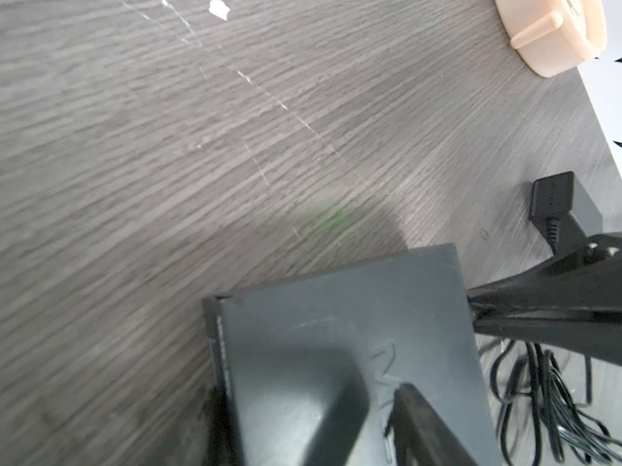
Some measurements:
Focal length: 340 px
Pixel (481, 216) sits 204 mm from the camera.
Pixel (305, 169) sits 134 mm from the camera.
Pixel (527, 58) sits 277 mm from the camera.
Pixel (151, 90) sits 104 mm from the camera.
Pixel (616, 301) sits 131 mm from the camera.
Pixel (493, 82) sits 241 mm from the camera.
